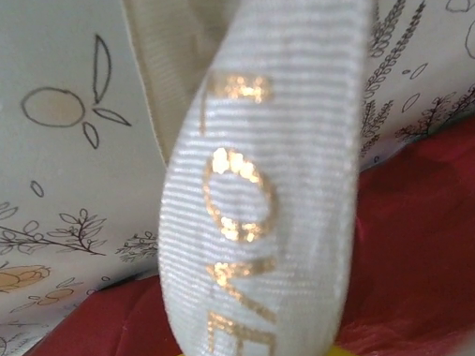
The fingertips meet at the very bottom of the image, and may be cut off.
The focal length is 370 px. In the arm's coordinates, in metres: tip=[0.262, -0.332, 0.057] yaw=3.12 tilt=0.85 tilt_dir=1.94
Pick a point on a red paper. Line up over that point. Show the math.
Red paper: pixel (458, 242)
Where the gripper would land: (204, 212)
Offset right in the image ≈ 0.055 m
Offset up in the image ≈ 0.011 m, after correcting for the viewing angle (in raw pixels, the point is below the landing spot)
Image right, in the arm's axes = (cos(yaw), sin(yaw)) = (cos(3.12), sin(3.12)) = (-1.000, 0.022)
Image up, in the arm's axes = (-sin(yaw), cos(yaw)) = (-0.022, -1.000)
Move = offset right * image right + offset up * image up = 0.055 * (-1.000, 0.022) + 0.011 * (-0.022, -1.000) = (-0.055, -0.010) m
Target = tip + move = (0.262, -0.332) + (-0.055, -0.010) = (0.207, -0.342) m
Length of the move = sqrt((-0.055)^2 + (-0.010)^2) = 0.056 m
Already lined up (within 0.02 m)? 0.056 >= 0.02, so no
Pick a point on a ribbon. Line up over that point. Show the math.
Ribbon: pixel (259, 221)
Where the gripper would land: (204, 212)
Offset right in the image ≈ 0.006 m
Offset up in the image ≈ 0.051 m, after correcting for the viewing angle (in raw pixels, the point is below the landing spot)
Image right, in the arm's axes = (cos(yaw), sin(yaw)) = (cos(3.12), sin(3.12)) = (-1.000, 0.022)
Image up, in the arm's axes = (-sin(yaw), cos(yaw)) = (-0.022, -1.000)
Move = offset right * image right + offset up * image up = 0.006 * (-1.000, 0.022) + 0.051 * (-0.022, -1.000) = (-0.007, -0.051) m
Target = tip + move = (0.262, -0.332) + (-0.007, -0.051) = (0.255, -0.383) m
Length of the move = sqrt((-0.007)^2 + (-0.051)^2) = 0.051 m
Already lined up (within 0.02 m)? 0.051 >= 0.02, so no
